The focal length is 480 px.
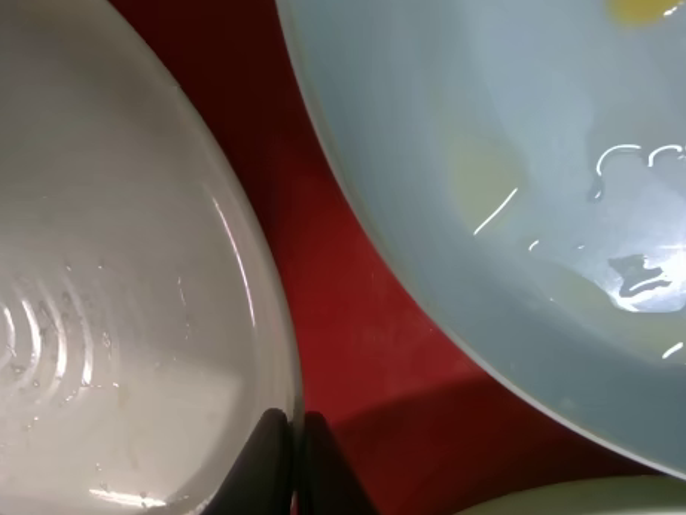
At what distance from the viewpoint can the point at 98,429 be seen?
0.383 ft

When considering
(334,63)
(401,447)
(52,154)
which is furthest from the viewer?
(401,447)

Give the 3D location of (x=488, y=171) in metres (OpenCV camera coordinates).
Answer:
(0.024, -0.014, 0.084)

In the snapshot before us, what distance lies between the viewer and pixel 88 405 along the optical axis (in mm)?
114

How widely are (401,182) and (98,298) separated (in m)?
0.071

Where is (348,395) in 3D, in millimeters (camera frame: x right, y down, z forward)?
(1, 31, 110)

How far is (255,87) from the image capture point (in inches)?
3.42

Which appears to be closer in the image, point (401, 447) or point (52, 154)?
point (52, 154)

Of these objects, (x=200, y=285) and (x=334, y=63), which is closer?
(x=334, y=63)

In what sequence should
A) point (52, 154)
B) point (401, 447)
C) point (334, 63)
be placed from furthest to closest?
1. point (401, 447)
2. point (52, 154)
3. point (334, 63)

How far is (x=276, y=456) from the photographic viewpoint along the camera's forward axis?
0.072 meters

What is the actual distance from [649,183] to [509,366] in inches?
1.45

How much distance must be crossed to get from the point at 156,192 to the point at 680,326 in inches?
3.93

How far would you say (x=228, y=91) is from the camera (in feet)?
0.287

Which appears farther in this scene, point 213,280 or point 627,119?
point 213,280

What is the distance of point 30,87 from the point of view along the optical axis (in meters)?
0.086

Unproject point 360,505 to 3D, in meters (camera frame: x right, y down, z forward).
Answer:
(0.002, 0.031, 0.060)

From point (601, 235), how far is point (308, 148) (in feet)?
0.174

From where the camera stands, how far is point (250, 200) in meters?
0.095

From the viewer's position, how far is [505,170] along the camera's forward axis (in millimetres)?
84

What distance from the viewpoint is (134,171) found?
92 millimetres

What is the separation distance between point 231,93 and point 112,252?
0.140ft

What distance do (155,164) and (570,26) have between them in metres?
0.073
